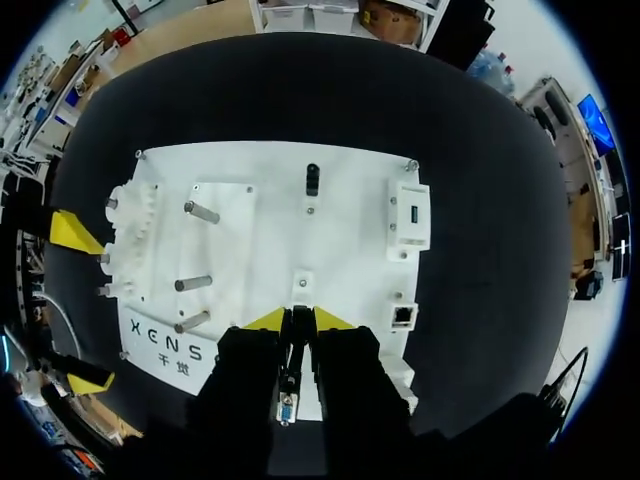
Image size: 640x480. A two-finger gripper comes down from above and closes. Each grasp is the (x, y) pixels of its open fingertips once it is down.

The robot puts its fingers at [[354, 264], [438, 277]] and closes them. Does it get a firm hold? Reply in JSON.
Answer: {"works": false, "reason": "misses"}

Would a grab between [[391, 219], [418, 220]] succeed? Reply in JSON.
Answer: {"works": false, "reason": "too_narrow"}

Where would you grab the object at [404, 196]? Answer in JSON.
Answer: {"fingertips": [[374, 216], [432, 223]]}

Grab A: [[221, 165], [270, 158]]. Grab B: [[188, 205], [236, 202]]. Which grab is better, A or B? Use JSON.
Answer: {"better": "B", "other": "misses"}

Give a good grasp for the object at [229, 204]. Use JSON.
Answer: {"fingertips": [[181, 233], [227, 181]]}

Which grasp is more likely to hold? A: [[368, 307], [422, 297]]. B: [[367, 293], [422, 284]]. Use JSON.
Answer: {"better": "A", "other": "slips"}

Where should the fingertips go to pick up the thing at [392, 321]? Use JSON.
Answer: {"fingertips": [[370, 317], [420, 313]]}

